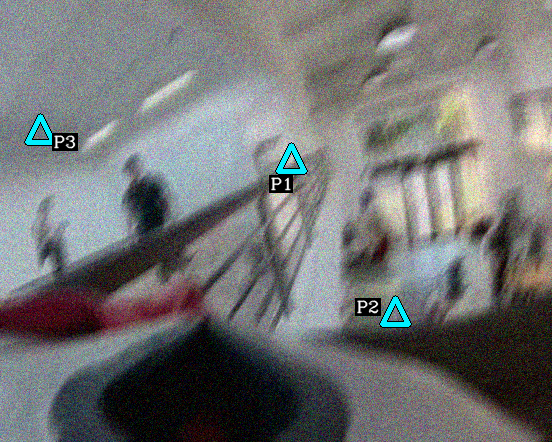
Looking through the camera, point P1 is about 6.91 meters away.
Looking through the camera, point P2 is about 4.94 meters away.
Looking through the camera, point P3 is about 3.49 meters away.
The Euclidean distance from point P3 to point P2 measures 8.65 meters.
